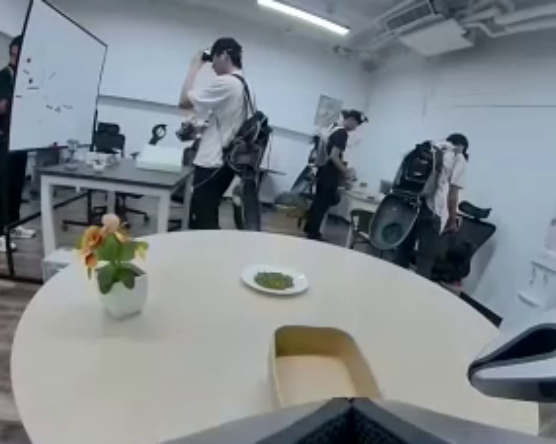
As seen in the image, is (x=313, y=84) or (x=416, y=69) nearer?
(x=416, y=69)

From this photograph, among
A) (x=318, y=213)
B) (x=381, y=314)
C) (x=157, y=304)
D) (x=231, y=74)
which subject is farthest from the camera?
(x=318, y=213)

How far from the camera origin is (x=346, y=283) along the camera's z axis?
2.425 ft

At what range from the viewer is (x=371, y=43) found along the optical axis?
4.061 metres

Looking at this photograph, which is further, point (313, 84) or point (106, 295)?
point (313, 84)

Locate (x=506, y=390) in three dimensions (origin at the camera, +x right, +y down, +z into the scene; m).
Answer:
(0.177, 0.134, 0.166)

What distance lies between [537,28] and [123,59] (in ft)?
16.839

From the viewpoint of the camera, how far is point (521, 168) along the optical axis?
212.1cm

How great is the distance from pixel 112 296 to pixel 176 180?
1.538 meters

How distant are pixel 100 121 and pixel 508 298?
5.628 m

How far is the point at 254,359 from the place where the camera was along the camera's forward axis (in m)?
0.404

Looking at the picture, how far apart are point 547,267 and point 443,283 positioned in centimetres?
95.5

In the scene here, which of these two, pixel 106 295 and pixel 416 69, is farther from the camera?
pixel 416 69

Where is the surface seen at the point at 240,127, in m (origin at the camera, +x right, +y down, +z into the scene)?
(-0.243, -0.596, 1.880)

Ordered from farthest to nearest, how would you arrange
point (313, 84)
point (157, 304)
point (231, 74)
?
point (313, 84) > point (231, 74) > point (157, 304)

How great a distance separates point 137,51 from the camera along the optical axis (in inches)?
162.55

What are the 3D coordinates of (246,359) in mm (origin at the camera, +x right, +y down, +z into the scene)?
(-50, 196, 403)

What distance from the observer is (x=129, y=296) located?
1.456ft

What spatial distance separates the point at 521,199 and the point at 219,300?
2752 mm

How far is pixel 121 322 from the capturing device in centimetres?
44.3

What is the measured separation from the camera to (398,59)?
426.1 cm

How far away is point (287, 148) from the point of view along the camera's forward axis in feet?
16.524

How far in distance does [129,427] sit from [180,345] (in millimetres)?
155
